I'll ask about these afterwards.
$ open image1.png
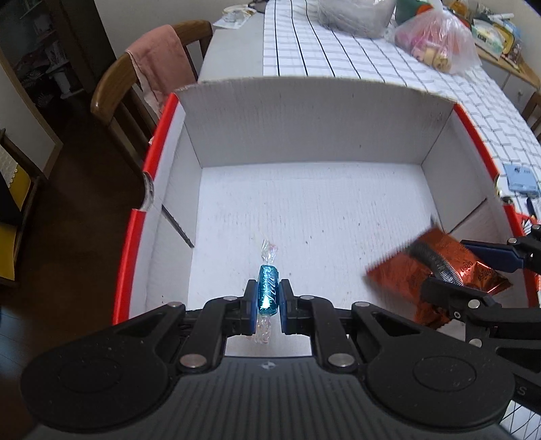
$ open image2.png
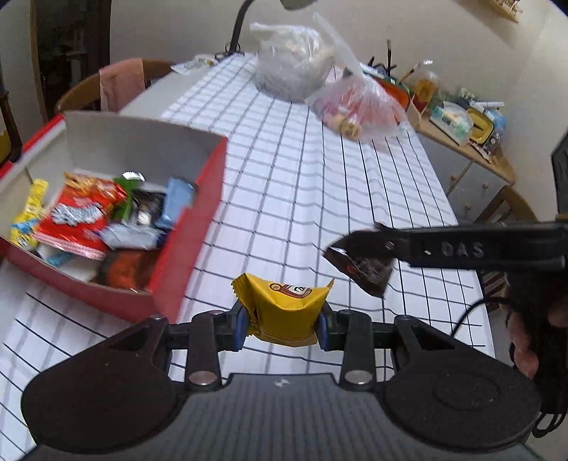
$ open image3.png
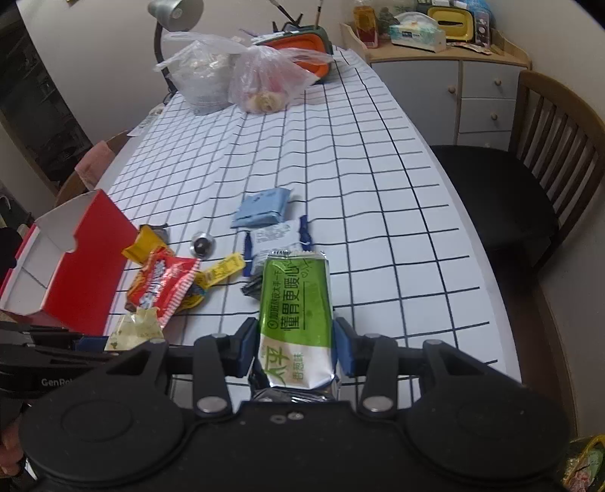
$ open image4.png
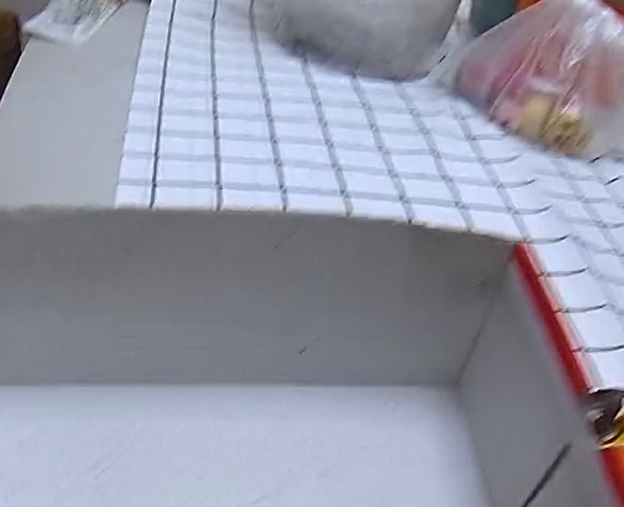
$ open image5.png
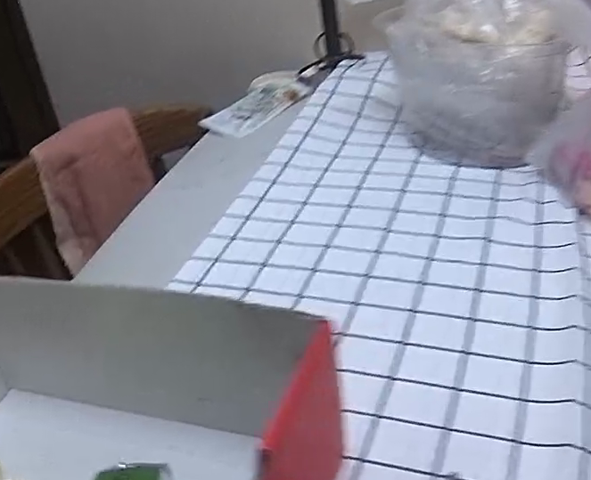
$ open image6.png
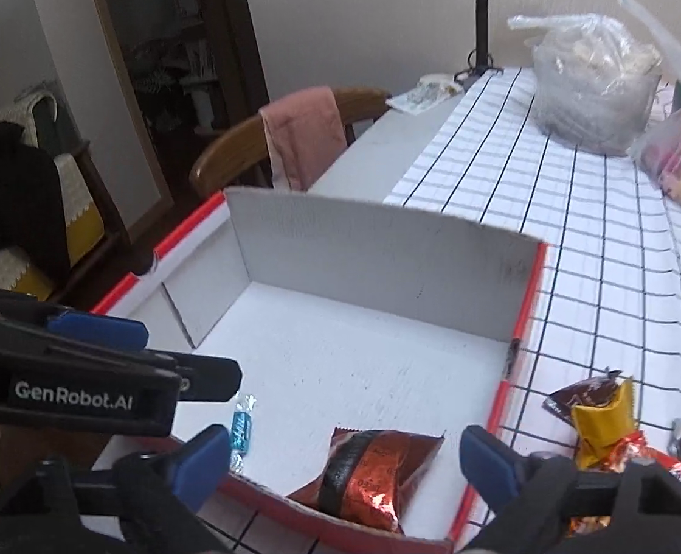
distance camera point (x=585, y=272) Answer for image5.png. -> Close to 21.0 inches.
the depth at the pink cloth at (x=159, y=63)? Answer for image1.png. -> The pink cloth at (x=159, y=63) sits about 19.6 inches away.
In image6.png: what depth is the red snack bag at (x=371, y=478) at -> I'd say 8.9 inches.
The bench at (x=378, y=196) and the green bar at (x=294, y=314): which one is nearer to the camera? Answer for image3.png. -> That would be the green bar.
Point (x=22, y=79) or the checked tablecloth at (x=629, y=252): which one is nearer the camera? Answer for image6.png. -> Closer: the checked tablecloth at (x=629, y=252)
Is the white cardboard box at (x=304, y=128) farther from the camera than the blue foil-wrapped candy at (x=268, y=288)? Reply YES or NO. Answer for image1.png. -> YES
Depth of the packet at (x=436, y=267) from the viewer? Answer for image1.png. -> 5.7 inches or so.
